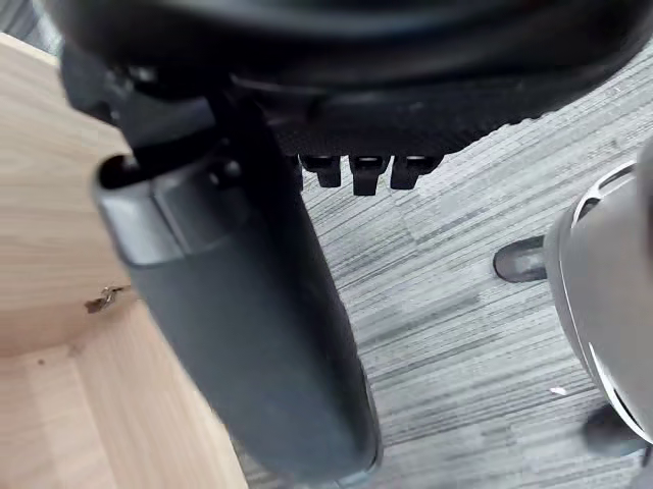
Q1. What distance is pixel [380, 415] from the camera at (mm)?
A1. 606 mm, roughly.

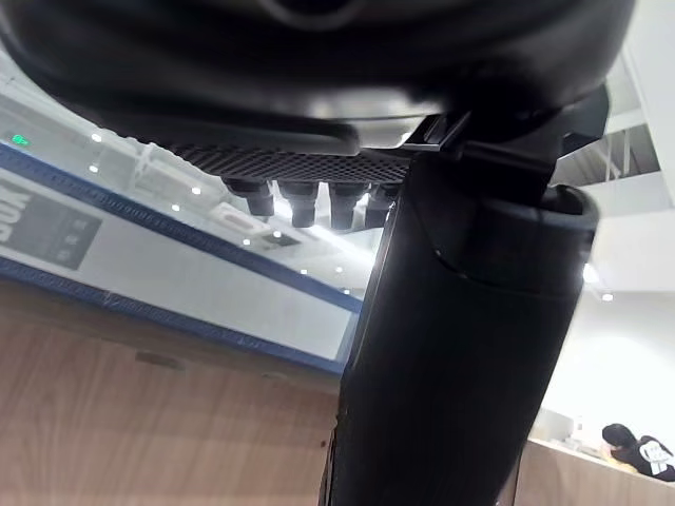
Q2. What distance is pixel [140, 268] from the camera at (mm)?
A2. 165 mm, roughly.

